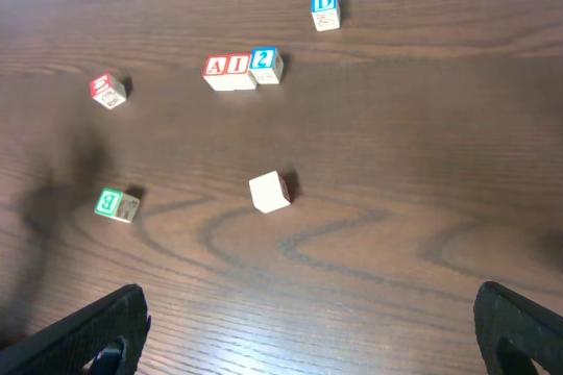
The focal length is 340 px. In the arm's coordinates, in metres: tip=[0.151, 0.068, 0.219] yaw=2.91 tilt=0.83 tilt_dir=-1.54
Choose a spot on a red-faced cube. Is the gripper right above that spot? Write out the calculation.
Red-faced cube: pixel (228, 76)
Spot straight below the gripper: (373, 313)
Gap right in the picture ≈ -0.153 m
Gap up in the picture ≈ 0.265 m
Picture right, in the arm's axes = (cos(yaw), sin(yaw)) = (cos(2.91), sin(2.91)) = (-0.973, 0.230)
Picture up, in the arm's axes = (-sin(yaw), cos(yaw)) = (-0.230, -0.973)
Move = gap right × picture right + gap up × picture up = -0.153 × (-0.973, 0.230) + 0.265 × (-0.230, -0.973) = (0.088, -0.293) m
Target = tip + move = (0.151, 0.068) + (0.088, -0.293) = (0.239, -0.225) m
Distance to move = √(0.088² + (-0.293)²) = 0.306 m
Lined up (within 0.02 m)? 0.306 ≥ 0.02, so no
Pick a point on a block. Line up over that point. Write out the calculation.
Block: pixel (268, 185)
Spot straight below the gripper: (373, 313)
Gap right in the picture ≈ -0.095 m
Gap up in the picture ≈ 0.119 m
Picture right, in the arm's axes = (cos(yaw), sin(yaw)) = (cos(2.91), sin(2.91)) = (-0.973, 0.230)
Picture up, in the arm's axes = (-sin(yaw), cos(yaw)) = (-0.230, -0.973)
Move = gap right × picture right + gap up × picture up = -0.095 × (-0.973, 0.230) + 0.119 × (-0.230, -0.973) = (0.065, -0.138) m
Target = tip + move = (0.151, 0.068) + (0.065, -0.138) = (0.216, -0.070) m
Distance to move = √(0.065² + (-0.138)²) = 0.153 m
Lined up before moving (within 0.02 m)? 0.153 ≥ 0.02, so no
